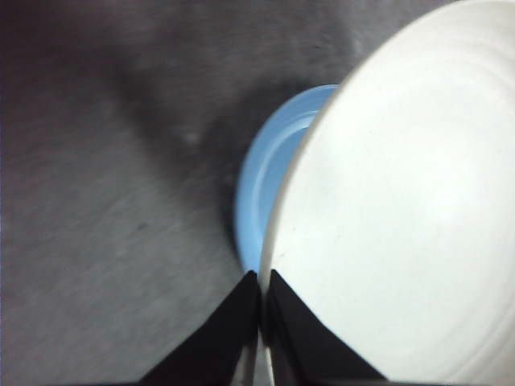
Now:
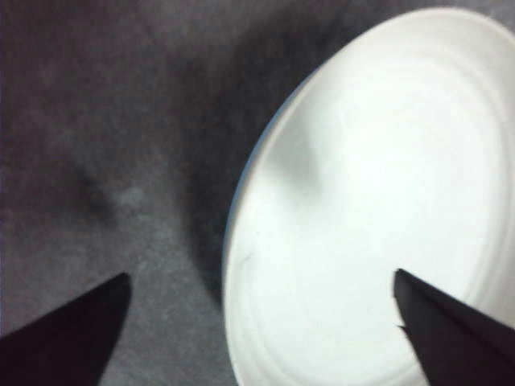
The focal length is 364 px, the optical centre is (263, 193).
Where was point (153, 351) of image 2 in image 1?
[178, 238]
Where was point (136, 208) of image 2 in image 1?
[191, 145]
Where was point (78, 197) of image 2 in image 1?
[164, 129]
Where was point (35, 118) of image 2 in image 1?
[155, 80]
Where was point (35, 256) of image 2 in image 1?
[132, 155]
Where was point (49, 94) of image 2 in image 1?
[165, 70]
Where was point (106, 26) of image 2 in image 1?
[200, 47]
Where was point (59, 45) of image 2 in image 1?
[177, 49]
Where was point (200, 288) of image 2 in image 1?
[213, 205]
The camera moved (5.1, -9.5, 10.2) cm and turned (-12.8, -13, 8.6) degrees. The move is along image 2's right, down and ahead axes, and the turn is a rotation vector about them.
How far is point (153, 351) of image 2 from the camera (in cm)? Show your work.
In image 1: (178, 238)
Lens distortion: small
Corrected for the turn = (178, 238) rotated by (12.8, 13, -8.6) degrees = (264, 162)
Disparity in y = 162 - 351 = -189 px
Pixels from centre = 162 - 193 = -31 px
Depth = (focal length * move down - pixels from centre * move ahead) / disparity = (364 * (-9.5) - (-31) * 10.2) / (-189) = (-3458 - (-316.2)) / (-189) = -3141.8 / (-189) = 16.6 cm
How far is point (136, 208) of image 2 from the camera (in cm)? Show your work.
In image 1: (191, 145)
Lens distortion: small
Corrected for the turn = (191, 145) rotated by (12.8, 13, -8.6) degrees = (260, 66)
Disparity in y = 66 - 208 = -142 px
Pixels from centre = 66 - 193 = -127 px
Depth = (focal length * move down - pixels from centre * move ahead) / disparity = (364 * (-9.5) - (-127) * 10.2) / (-142) = (-3458 - (-1295.4)) / (-142) = -2162.6 / (-142) = 15.2 cm
